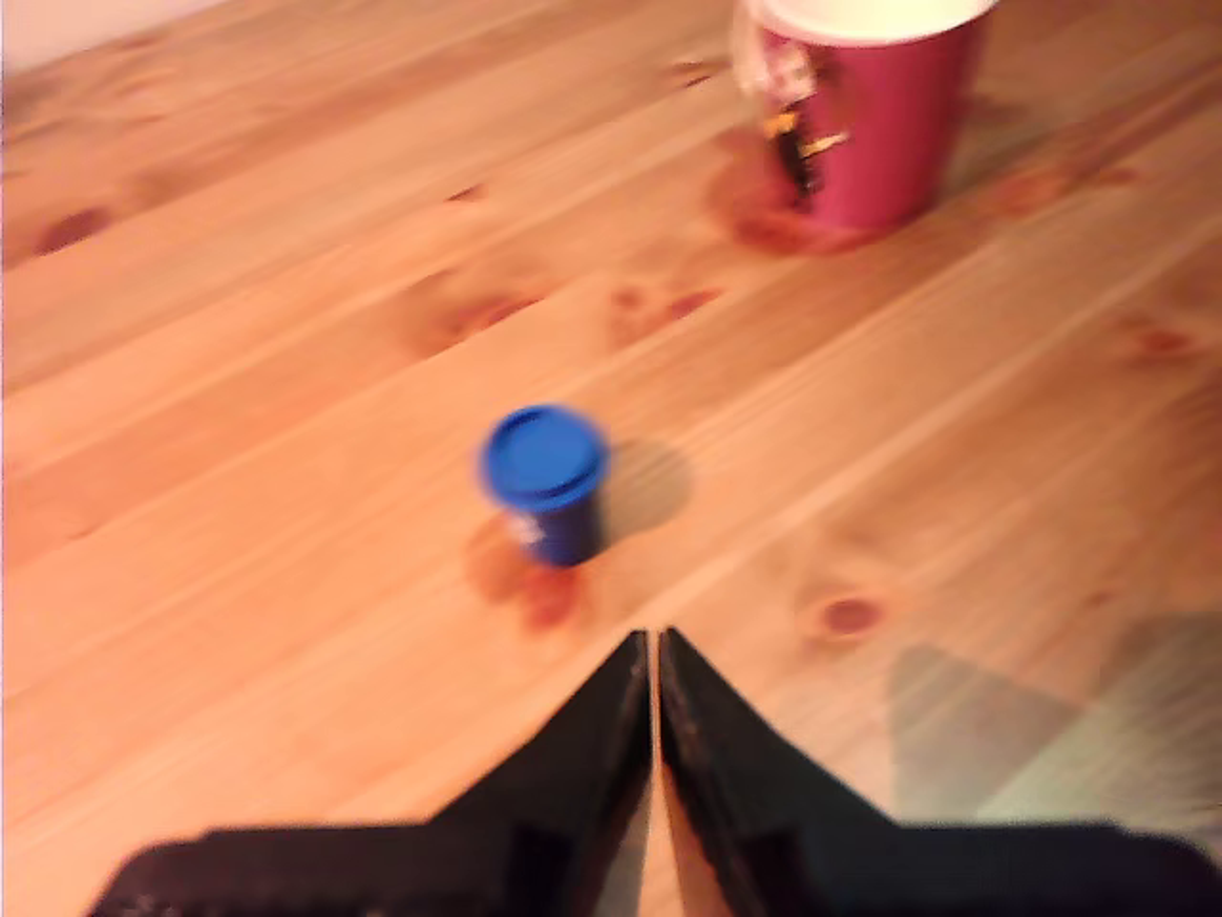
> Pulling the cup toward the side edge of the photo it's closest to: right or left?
Right.
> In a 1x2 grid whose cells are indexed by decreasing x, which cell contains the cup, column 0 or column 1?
Column 0.
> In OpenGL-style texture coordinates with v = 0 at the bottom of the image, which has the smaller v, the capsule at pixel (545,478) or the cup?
The capsule.
